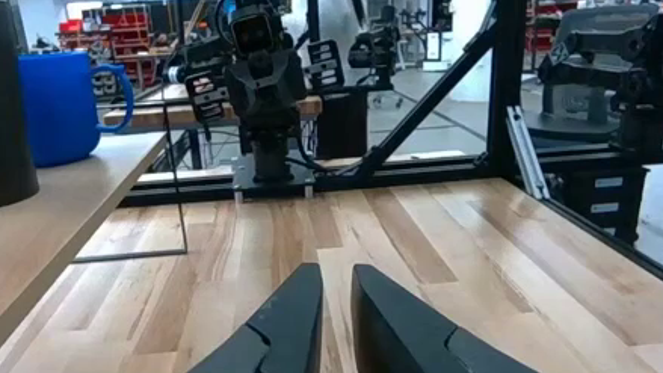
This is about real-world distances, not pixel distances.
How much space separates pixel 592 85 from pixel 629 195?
0.208 meters

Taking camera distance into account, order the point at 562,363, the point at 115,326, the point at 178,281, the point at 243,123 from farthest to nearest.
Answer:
the point at 243,123 > the point at 178,281 > the point at 115,326 > the point at 562,363

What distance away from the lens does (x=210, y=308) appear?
473 millimetres

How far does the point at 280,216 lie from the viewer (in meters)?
0.703

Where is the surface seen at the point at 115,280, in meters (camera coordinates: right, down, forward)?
(-0.245, 0.106, 0.535)

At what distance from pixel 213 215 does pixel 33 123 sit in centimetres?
34.8

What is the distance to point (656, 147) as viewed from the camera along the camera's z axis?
0.854 meters

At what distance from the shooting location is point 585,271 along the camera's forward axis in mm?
518

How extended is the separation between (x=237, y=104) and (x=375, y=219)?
23.9cm

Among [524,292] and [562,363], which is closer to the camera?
[562,363]

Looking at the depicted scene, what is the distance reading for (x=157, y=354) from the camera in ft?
1.321

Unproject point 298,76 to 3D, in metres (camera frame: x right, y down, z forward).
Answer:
(-0.041, -0.133, 0.594)

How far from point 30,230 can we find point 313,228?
0.408 metres

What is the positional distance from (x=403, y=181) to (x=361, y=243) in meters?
0.239

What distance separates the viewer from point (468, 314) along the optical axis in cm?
44.7

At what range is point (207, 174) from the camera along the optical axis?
864 mm

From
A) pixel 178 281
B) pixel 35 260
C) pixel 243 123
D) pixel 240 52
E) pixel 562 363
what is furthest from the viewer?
pixel 243 123

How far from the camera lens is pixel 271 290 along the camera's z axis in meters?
0.502

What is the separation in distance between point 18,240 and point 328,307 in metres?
0.280

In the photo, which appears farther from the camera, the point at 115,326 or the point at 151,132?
the point at 151,132

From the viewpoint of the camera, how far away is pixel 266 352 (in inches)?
2.55

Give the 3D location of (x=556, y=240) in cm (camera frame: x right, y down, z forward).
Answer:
(26.3, 6.4, 58.8)

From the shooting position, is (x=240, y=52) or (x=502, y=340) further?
(x=240, y=52)
